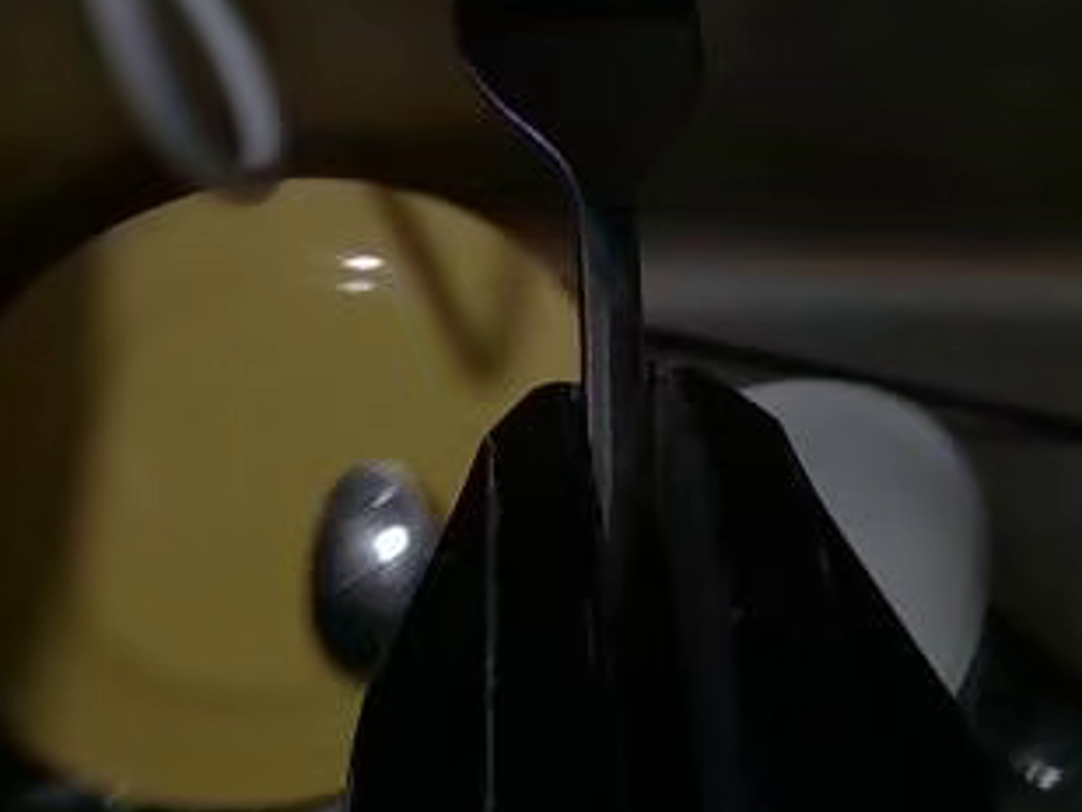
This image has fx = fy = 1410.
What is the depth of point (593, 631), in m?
0.075
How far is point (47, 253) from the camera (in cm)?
47.6
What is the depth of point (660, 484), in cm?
9.3
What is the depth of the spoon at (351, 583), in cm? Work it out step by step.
Actual span ≈ 5.8 cm
Opposite edges: (322, 648), (404, 470)
Span in the image = √((404 - 322)² + (648 - 470)²) = 196 px
Distance = focal length · actual span / span in the image = 1410 · 5.8 / 196 = 41.7 cm
